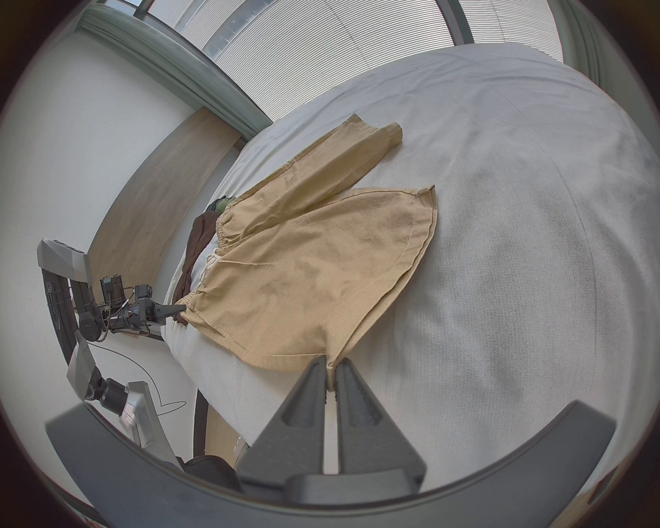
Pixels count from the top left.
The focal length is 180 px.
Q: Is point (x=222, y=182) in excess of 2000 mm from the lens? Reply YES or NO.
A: NO
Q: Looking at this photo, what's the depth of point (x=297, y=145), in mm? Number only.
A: 496
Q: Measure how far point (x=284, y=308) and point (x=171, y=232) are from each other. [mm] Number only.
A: 988
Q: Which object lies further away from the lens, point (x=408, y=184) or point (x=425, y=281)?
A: point (x=408, y=184)
